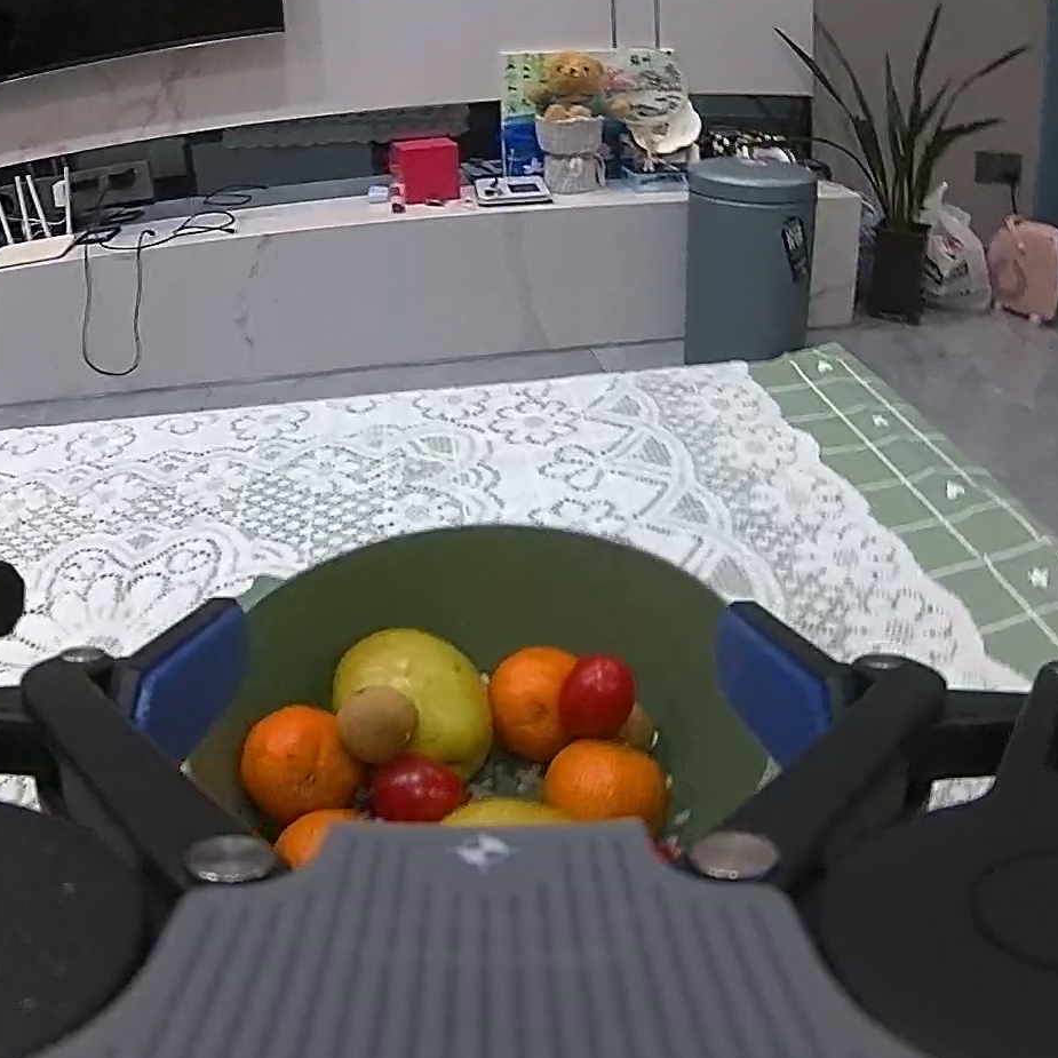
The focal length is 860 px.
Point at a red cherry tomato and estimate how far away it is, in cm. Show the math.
Position in the image: (596, 693)
Edge pixels: (559, 696), (635, 696)
Span in pixels = 635 - 559 = 76 px
Physical span: about 2.8 cm
Depth = focal length * physical span / span in pixels = 860 * 2.8 / 76 = 31.7 cm
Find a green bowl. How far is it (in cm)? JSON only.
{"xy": [494, 589], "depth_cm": 35.7}
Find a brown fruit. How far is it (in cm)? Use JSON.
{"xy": [380, 718], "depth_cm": 27.6}
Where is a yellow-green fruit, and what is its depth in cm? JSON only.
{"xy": [412, 662], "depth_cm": 31.2}
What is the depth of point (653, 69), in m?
1.768
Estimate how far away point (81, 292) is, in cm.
161.1
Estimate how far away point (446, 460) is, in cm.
57.6
